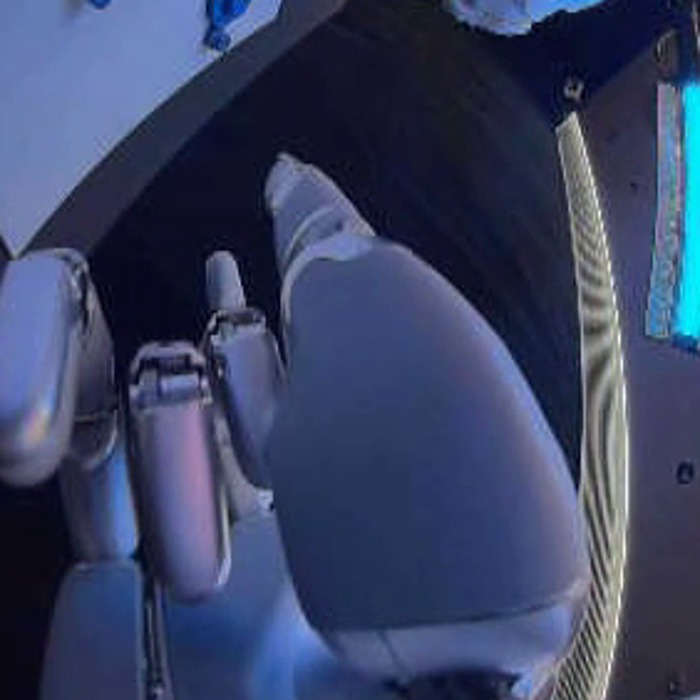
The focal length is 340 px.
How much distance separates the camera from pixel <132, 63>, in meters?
0.173 m
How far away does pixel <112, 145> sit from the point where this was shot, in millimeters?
212 mm
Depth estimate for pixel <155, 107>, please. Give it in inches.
9.5 in
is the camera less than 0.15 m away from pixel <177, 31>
No
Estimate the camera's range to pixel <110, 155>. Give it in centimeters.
22.2 cm
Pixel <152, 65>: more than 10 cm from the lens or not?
Yes
